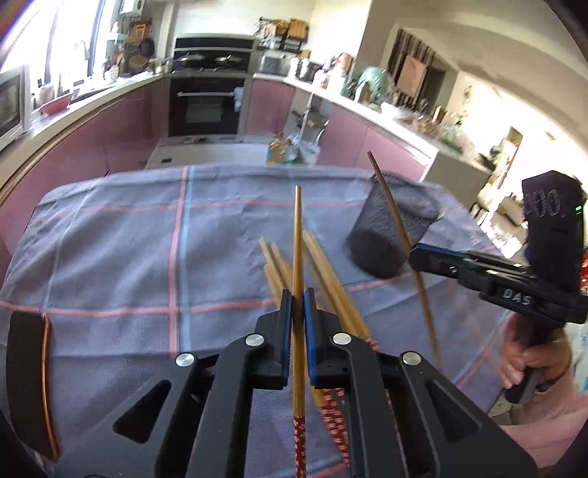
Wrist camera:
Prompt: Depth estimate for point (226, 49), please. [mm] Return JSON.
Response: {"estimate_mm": 1677}

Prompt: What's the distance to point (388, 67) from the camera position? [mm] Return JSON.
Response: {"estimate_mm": 2509}

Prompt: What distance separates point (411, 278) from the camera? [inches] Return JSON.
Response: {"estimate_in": 10.3}

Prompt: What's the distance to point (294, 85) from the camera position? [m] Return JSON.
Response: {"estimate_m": 1.675}

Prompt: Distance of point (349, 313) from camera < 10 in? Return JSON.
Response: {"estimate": true}

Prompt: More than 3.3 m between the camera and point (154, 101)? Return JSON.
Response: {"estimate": false}

